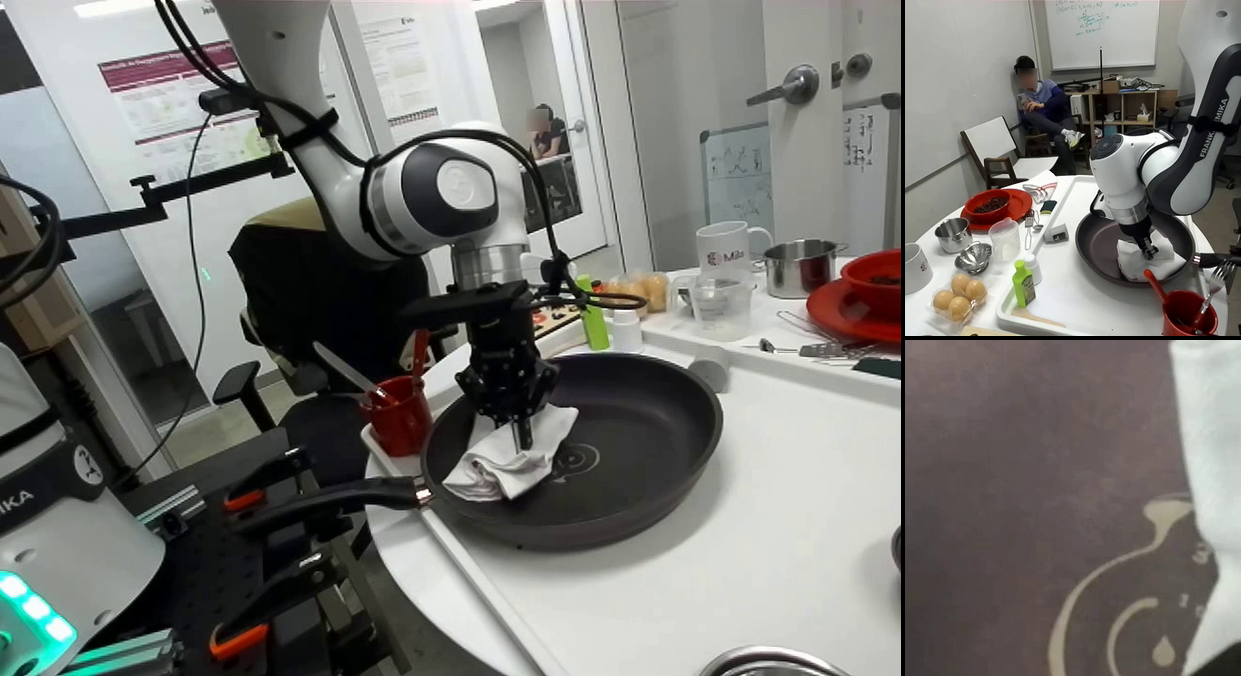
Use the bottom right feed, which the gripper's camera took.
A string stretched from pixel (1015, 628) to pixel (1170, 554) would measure 46 mm.
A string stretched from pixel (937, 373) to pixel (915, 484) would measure 30 mm.
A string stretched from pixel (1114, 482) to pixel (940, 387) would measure 54 mm.
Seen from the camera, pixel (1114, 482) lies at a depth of 197 mm.
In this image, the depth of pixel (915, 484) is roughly 213 mm.
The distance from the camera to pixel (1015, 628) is 204 mm.
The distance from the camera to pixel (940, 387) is 212 mm.
